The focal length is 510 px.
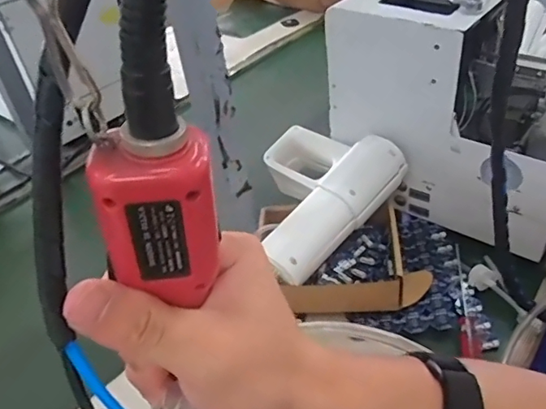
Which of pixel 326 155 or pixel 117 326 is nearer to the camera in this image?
pixel 117 326

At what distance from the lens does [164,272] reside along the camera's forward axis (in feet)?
0.639

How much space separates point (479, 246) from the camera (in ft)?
2.024

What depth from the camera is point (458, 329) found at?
533mm

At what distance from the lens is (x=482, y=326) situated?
540 millimetres

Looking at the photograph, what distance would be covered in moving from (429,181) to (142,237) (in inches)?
19.98

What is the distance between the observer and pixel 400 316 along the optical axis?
0.565 metres

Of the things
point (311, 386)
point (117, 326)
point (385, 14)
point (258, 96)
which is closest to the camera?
point (117, 326)

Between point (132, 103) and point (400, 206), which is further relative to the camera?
point (400, 206)

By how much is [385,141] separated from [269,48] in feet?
2.023

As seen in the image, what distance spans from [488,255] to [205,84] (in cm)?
38.2

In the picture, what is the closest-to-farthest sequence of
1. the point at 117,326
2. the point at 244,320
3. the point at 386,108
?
the point at 117,326
the point at 244,320
the point at 386,108

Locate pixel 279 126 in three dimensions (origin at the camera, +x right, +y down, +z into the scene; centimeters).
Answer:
(1.7, -18.2, 118.6)

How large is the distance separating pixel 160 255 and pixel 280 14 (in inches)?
52.85

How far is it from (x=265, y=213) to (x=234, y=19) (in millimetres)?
901

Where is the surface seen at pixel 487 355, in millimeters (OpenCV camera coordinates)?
(225, 160, 522)

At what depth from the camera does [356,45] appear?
58.8 centimetres

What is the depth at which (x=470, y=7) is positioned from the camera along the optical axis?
52.3 cm

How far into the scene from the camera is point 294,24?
1.273m

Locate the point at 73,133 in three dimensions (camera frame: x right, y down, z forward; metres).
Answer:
(-0.347, -0.125, 0.932)

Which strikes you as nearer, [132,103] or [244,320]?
[132,103]

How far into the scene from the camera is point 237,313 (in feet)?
0.691

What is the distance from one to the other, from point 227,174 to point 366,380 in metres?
0.328
